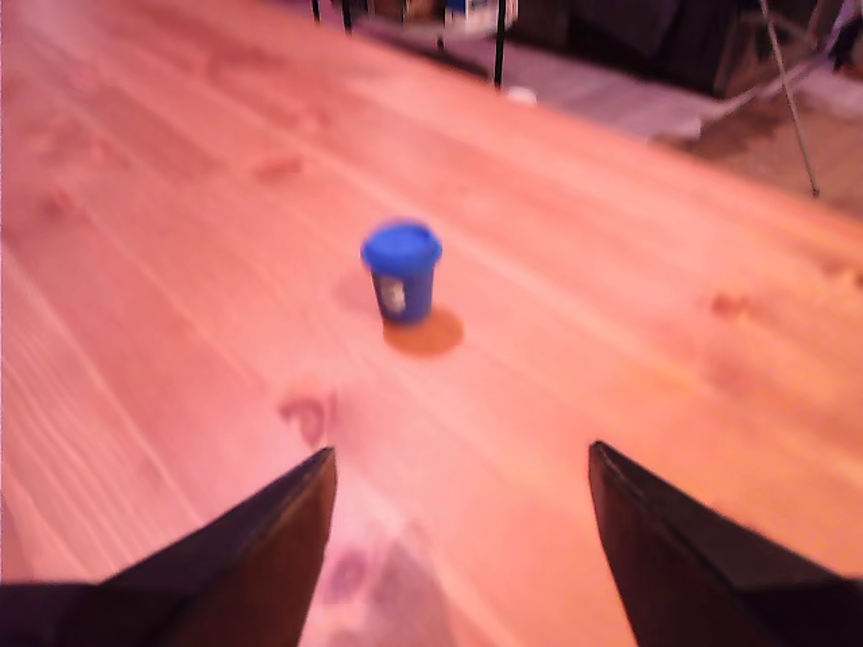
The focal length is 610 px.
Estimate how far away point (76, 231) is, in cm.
35.7
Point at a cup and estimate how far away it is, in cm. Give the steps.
Location: (402, 252)
Edges: (392, 224), (424, 317)
Span in pixels = √((424 − 392)² + (317 − 224)²) = 98 px
Physical span ≈ 4.6 cm
Depth = focal length × physical span / span in pixels = 610 × 4.6 / 98 = 28.6 cm
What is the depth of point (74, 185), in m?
0.40
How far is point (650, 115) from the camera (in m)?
2.18
